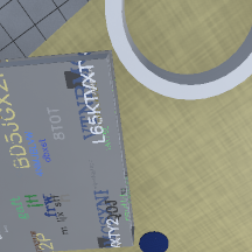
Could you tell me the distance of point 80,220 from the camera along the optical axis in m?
0.25

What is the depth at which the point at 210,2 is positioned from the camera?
217mm

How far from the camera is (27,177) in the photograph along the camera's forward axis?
0.787ft

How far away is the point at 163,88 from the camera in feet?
0.70
